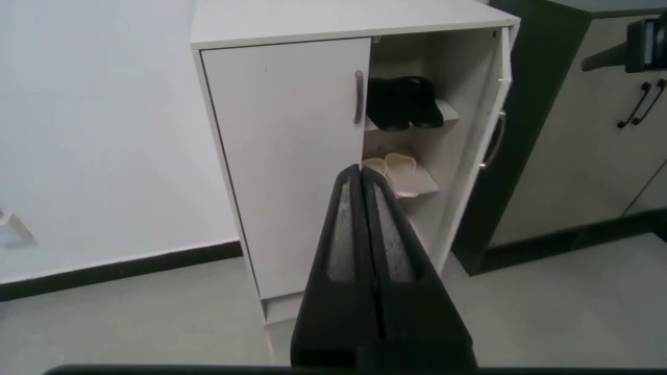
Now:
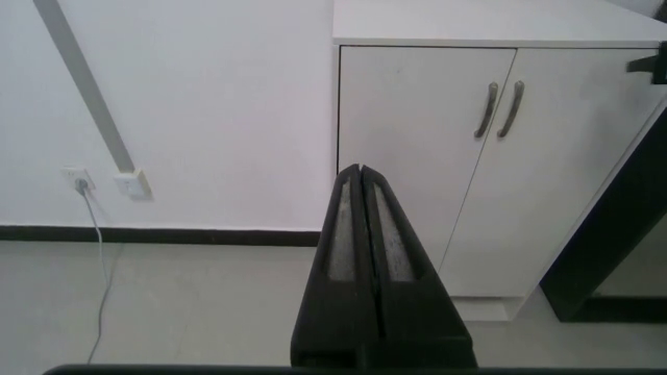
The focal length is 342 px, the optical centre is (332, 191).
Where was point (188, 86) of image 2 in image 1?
[49, 111]
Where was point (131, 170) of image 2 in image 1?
[0, 215]
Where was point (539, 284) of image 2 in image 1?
[450, 250]
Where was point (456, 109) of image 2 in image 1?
[330, 100]
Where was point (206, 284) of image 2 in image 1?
[121, 323]
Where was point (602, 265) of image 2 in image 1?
[491, 219]
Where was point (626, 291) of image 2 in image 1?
[515, 238]
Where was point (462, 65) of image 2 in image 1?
[324, 57]
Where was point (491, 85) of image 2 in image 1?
[357, 74]
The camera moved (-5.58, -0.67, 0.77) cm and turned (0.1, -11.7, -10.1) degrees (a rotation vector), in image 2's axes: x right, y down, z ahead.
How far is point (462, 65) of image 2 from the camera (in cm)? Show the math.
Same point in image 1: (324, 57)
Lens distortion: small
Without the rotation = (324, 57) rotated by (-0.1, 11.7, 10.1) degrees = (419, 61)
Shift in x = 419 - 462 = -43 px
Pixels from centre = 419 - 332 = 87 px
Depth = (focal length · move right - pixels from centre · move ahead) / shift = (342 · (-5.58) - 87 · 0.77) / (-43) = (-1908.36 - 66.99) / (-43) = -1975.35 / (-43) = 45.9 cm
